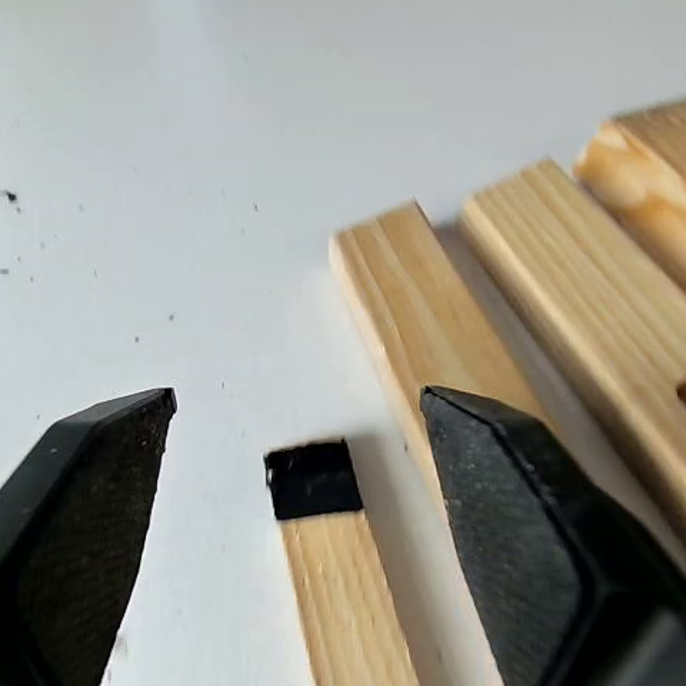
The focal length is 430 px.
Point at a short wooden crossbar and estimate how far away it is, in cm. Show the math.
Location: (348, 602)
Opposite edges: (294, 581), (379, 560)
Size in pixels = sqrt((379 - 294)**2 + (581 - 560)**2) = 88 px
Actual size ~ 2.5 cm
Depth = focal length * actual size / size in pixels = 430 * 2.5 / 88 = 12.2 cm
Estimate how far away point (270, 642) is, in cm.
11.8
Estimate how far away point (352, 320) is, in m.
0.17
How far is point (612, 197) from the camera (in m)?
0.18
